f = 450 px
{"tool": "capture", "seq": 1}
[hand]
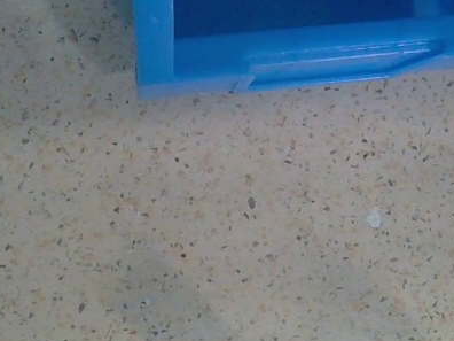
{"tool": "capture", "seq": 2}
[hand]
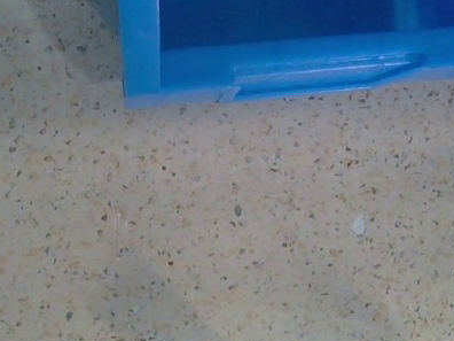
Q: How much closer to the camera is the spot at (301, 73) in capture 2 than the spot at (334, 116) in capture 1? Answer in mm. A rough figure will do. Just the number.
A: 56
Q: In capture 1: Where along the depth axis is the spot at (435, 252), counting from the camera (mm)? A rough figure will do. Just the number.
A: 237
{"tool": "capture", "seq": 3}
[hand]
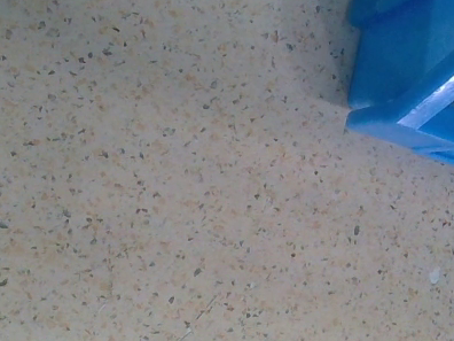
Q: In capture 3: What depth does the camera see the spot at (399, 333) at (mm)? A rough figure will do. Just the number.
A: 267
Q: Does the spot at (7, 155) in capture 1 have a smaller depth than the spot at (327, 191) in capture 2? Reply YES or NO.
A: YES
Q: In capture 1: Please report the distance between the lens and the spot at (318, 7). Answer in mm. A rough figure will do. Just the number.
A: 223
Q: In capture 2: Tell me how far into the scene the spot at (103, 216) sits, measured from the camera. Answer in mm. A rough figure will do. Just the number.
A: 204
